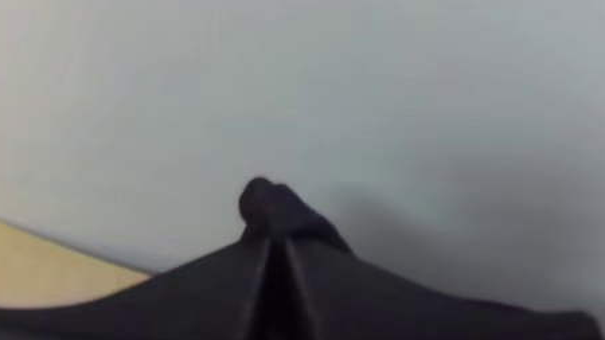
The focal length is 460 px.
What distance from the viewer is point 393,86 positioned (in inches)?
6.74

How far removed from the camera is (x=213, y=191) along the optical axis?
225 mm

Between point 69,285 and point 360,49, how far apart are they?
0.224 m

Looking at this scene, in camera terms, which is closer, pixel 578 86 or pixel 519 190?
pixel 578 86

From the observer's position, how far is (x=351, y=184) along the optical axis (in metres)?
0.210

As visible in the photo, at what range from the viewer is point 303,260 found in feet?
0.276

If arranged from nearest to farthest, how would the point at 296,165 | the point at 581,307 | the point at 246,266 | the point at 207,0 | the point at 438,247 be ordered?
the point at 246,266 → the point at 207,0 → the point at 296,165 → the point at 438,247 → the point at 581,307

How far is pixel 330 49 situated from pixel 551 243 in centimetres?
16.7

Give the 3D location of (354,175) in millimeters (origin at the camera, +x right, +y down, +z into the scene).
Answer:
(23, 3, 206)

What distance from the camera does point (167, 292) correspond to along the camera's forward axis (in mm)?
65

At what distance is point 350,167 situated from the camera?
0.203 metres

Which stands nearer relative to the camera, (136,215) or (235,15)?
(235,15)

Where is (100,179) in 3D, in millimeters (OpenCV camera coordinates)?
(-107, 7, 231)

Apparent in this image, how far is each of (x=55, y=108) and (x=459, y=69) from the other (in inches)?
7.09

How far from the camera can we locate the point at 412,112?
17.9 cm

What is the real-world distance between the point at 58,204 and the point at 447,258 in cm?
22.7

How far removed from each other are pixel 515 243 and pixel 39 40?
0.254 m

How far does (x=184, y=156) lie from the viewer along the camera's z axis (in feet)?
0.691

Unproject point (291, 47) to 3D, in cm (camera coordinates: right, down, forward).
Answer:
(-0.4, -4.4, 16.4)

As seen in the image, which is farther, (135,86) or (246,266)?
(135,86)

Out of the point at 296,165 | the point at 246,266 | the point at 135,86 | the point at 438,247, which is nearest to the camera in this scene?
the point at 246,266

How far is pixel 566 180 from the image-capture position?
195mm

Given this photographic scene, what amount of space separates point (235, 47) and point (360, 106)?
53 millimetres
